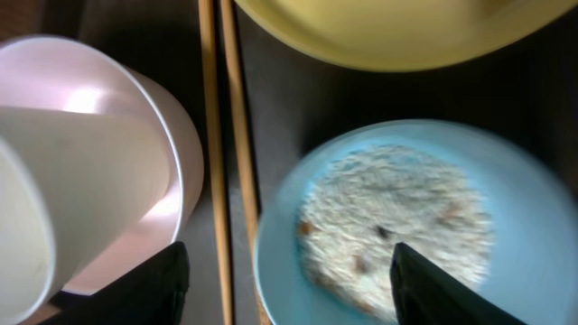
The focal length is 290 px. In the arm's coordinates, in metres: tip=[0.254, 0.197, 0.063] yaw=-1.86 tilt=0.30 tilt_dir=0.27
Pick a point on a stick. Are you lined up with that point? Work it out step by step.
Stick: at (223, 272)
Going straight down, the gripper lands at: (308, 200)
Offset right in the image ≈ -0.052 m
Offset up in the image ≈ -0.050 m
Image right, in the arm's axes = (cos(yaw), sin(yaw)) = (cos(-1.86), sin(-1.86)) = (-0.285, -0.958)
Image up, in the arm's axes = (-sin(yaw), cos(yaw)) = (0.958, -0.285)
Move = offset right × image right + offset up × image up = -0.052 × (-0.285, -0.958) + (-0.050) × (0.958, -0.285) = (-0.033, 0.064) m
New position = tip + move = (0.254, 0.197) + (-0.033, 0.064) = (0.221, 0.261) m
Length of the move = √((-0.033)² + 0.064²) = 0.072 m
Lined up (within 0.02 m)? 0.072 ≥ 0.02, so no
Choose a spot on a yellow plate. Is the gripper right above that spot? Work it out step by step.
Yellow plate: at (377, 35)
Going straight down, the gripper lands at: (308, 200)
Offset right in the image ≈ 0.032 m
Offset up in the image ≈ 0.086 m
Image right, in the arm's axes = (cos(yaw), sin(yaw)) = (cos(-1.86), sin(-1.86)) = (-0.285, -0.958)
Image up, in the arm's axes = (-sin(yaw), cos(yaw)) = (0.958, -0.285)
Move = offset right × image right + offset up × image up = 0.032 × (-0.285, -0.958) + 0.086 × (0.958, -0.285) = (0.073, -0.055) m
New position = tip + move = (0.254, 0.197) + (0.073, -0.055) = (0.327, 0.142) m
Length of the move = √(0.073² + (-0.055)²) = 0.091 m
Lined up (within 0.02 m)? 0.091 ≥ 0.02, so no
